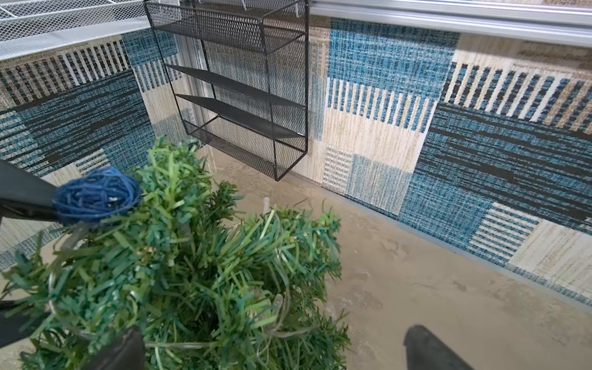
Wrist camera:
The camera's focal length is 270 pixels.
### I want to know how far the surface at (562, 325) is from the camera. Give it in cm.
roughly 46.4 centimetres

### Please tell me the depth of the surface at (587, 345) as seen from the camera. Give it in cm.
roughly 44.4 centimetres

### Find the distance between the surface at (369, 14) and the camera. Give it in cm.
roughly 42.5 centimetres

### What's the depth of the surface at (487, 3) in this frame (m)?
roughly 0.375 metres

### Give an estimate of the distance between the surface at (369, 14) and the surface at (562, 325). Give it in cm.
roughly 55.8 centimetres

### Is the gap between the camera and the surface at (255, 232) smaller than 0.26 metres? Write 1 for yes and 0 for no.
1

